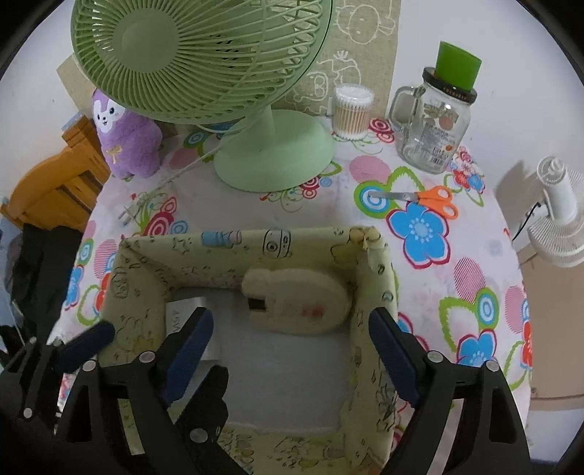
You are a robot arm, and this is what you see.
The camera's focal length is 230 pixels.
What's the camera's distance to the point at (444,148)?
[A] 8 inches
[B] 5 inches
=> A
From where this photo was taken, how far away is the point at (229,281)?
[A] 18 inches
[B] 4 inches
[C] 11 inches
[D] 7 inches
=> D
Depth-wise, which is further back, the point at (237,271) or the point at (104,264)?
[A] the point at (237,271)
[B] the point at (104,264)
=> B
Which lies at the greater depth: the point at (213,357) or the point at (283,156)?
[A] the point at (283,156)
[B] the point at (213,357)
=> A
